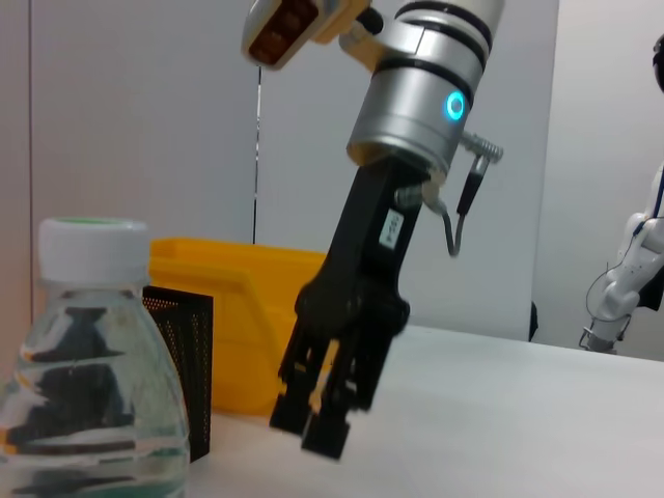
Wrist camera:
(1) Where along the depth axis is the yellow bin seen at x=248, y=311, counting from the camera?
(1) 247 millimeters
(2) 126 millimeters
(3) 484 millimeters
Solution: 3
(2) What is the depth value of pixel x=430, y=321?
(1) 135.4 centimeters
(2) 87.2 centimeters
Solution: 2
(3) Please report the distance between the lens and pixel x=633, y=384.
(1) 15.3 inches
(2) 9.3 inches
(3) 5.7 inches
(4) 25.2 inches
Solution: 4
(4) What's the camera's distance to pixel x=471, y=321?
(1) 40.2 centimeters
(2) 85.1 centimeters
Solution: 2
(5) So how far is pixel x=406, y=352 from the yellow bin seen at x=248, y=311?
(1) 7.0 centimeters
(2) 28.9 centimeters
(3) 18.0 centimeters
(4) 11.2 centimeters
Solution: 2
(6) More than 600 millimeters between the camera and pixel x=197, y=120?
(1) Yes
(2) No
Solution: 1
